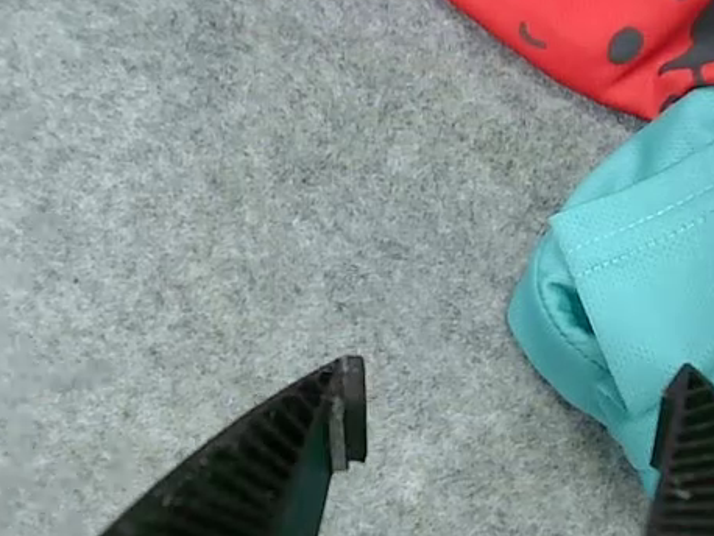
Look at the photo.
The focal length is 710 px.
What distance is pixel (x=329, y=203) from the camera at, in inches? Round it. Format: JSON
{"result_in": 8}

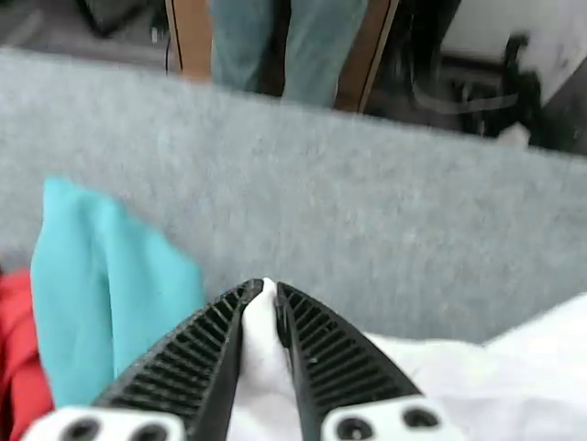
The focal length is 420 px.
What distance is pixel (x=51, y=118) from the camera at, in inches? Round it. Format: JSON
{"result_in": 13}

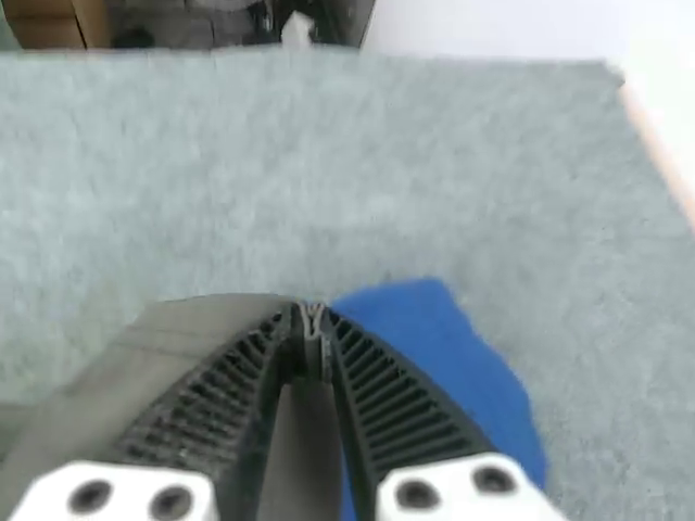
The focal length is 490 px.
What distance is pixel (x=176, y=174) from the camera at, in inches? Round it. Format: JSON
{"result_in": 13}

